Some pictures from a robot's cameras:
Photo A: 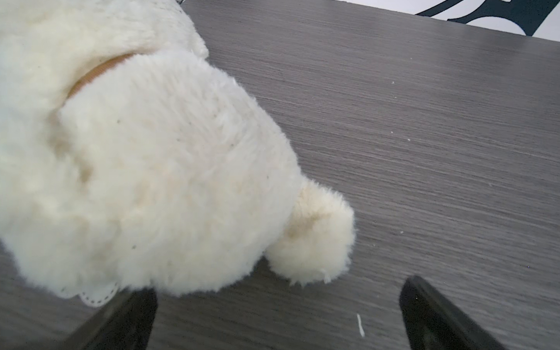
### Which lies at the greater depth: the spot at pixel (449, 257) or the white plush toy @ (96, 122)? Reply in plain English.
the spot at pixel (449, 257)

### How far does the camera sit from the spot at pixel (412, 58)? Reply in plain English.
Somewhere near 30.2cm.

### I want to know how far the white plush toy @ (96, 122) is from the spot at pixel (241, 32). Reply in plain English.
approx 26.1cm

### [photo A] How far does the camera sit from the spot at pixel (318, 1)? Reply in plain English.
I'd estimate 36.1cm.

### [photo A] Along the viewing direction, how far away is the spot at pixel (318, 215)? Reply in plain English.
It's about 16.2cm away.

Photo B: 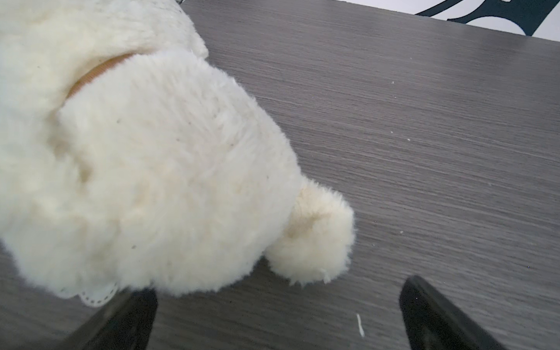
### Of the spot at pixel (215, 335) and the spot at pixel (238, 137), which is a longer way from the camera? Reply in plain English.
The spot at pixel (215, 335), it's more distant.

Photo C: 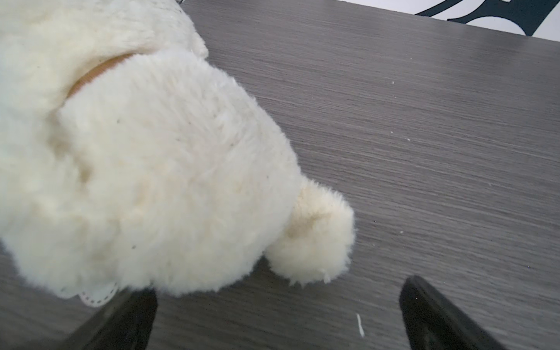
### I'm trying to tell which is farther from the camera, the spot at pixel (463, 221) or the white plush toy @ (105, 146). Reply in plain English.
The spot at pixel (463, 221) is more distant.

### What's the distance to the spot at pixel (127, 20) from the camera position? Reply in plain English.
The depth is 12.3cm.

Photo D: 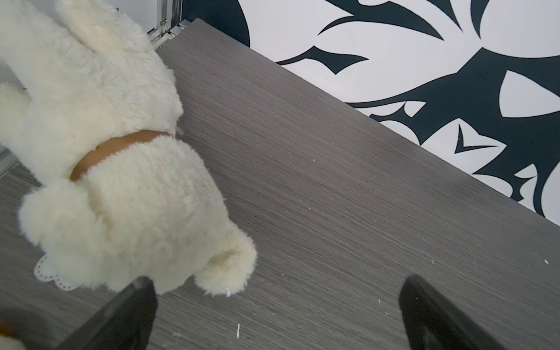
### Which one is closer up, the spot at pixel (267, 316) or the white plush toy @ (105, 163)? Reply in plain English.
The white plush toy @ (105, 163), I think.

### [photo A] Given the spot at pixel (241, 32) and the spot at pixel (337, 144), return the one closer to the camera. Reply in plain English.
It looks like the spot at pixel (337, 144) is nearer.

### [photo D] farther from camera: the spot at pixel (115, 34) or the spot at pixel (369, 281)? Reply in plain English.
The spot at pixel (369, 281) is further.

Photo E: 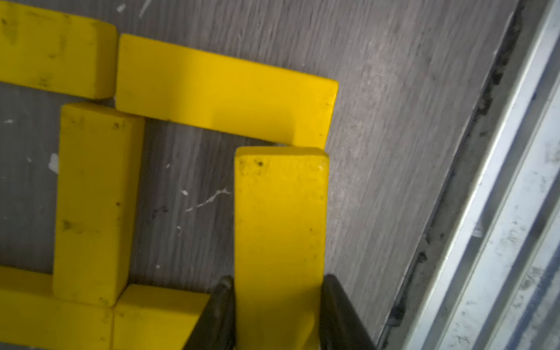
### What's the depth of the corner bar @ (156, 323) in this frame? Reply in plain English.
Roughly 13.6cm.

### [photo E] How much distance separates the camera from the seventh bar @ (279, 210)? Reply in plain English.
7.6cm or so.

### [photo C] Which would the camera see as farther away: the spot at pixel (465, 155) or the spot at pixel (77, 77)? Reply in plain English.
I think the spot at pixel (465, 155).

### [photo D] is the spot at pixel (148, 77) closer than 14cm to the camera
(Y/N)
N

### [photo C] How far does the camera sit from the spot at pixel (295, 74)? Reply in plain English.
26.8cm or so.

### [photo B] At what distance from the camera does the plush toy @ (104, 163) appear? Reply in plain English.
It's roughly 8.0cm from the lens.

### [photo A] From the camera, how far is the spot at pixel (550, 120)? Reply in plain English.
Around 26.3cm.

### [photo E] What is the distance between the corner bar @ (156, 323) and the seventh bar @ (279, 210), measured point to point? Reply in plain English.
Roughly 10.4cm.

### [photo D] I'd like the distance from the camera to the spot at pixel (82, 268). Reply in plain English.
14.9cm from the camera.

